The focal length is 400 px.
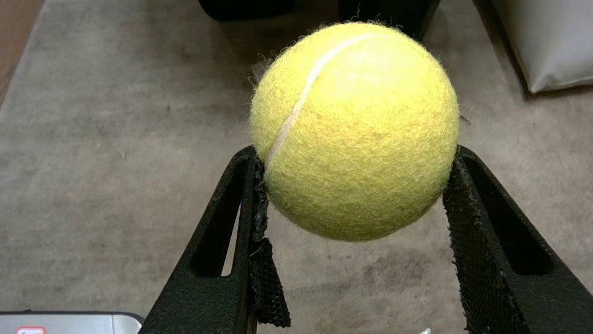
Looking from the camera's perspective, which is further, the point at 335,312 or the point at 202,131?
the point at 202,131

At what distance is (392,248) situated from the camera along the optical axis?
71.2 centimetres

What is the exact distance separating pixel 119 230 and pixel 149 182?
11.0 centimetres

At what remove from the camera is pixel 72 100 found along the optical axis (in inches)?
36.99

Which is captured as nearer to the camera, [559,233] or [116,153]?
[559,233]

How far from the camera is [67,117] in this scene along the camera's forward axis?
91.4 centimetres

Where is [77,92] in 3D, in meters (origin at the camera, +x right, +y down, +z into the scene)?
(-0.509, -0.175, 0.952)

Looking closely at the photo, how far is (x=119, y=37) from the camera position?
1.042 meters

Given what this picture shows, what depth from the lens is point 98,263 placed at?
73.2 centimetres

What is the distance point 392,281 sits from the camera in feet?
2.240

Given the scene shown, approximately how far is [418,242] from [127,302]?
0.515 metres

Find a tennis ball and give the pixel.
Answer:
(355, 130)

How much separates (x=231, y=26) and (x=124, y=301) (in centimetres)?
70.3

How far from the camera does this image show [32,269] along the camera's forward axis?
2.408 feet

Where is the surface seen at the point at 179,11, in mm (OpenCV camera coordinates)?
(-312, -418, 1082)

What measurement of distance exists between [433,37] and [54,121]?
908mm

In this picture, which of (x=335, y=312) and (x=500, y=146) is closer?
(x=335, y=312)

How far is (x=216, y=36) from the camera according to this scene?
1.024m
